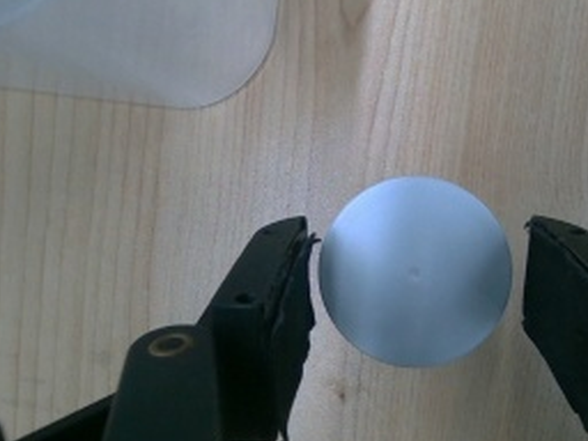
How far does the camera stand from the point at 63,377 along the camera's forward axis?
0.179 m

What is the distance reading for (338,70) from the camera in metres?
0.154

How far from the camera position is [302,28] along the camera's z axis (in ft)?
0.511

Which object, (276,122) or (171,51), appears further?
(276,122)

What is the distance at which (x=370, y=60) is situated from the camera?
5.98 inches

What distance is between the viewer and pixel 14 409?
18.3 centimetres

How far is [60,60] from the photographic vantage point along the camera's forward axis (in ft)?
0.321

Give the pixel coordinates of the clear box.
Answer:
(111, 21)

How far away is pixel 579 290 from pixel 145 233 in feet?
0.438

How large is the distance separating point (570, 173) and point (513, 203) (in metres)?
0.019

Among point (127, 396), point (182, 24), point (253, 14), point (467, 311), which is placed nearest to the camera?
point (127, 396)

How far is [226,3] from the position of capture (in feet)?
0.391

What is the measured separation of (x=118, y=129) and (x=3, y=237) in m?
0.054

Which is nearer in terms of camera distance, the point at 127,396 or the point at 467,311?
the point at 127,396

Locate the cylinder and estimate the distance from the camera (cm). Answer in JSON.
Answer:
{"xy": [414, 269], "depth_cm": 8.4}

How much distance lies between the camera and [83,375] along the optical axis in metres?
0.177

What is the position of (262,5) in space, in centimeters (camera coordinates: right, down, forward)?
(-0.8, -6.0, 14.3)

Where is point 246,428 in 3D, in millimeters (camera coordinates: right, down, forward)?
(-7, 32, 78)

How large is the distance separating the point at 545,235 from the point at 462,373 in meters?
0.077
